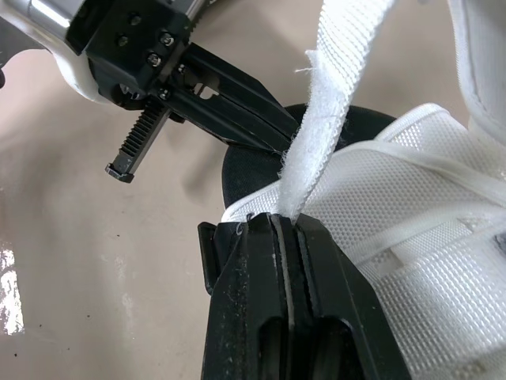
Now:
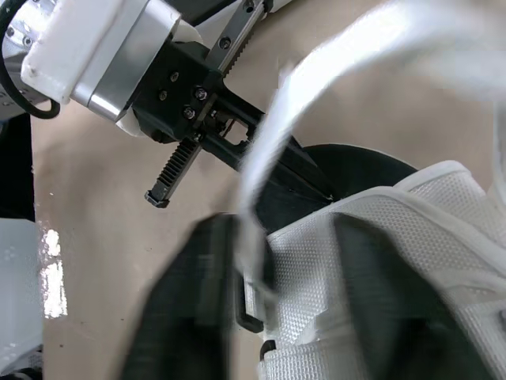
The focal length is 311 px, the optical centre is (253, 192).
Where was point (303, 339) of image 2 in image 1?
hidden
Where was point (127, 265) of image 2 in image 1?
[91, 256]
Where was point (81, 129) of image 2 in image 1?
[34, 117]
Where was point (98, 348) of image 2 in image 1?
[61, 352]
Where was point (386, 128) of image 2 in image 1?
[361, 89]
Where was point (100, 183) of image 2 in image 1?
[58, 171]
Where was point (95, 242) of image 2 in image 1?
[54, 235]
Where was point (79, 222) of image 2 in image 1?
[35, 216]
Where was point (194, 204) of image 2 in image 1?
[164, 184]
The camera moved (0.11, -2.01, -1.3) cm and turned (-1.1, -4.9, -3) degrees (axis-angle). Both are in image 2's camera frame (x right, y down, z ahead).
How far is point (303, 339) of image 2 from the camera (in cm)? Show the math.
Match in image 1: hidden, so can't triangulate
Depth ≈ 10.5 cm
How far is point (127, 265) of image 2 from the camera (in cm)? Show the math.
Match in image 1: (91, 256)
Lens distortion: small
With the camera's turn undone = (91, 256) rotated by (1.1, 4.9, 3) degrees = (121, 240)
Parallax in y = 240 - 265 = -25 px
Pixels from centre = 240 - 192 = 48 px
Depth = (focal length × move down - pixels from centre × move ahead) / parallax = (311 × (-2.01) - 48 × (-1.3)) / (-25) = (-625.11 - (-62.4)) / (-25) = -562.71 / (-25) = 22.5 cm
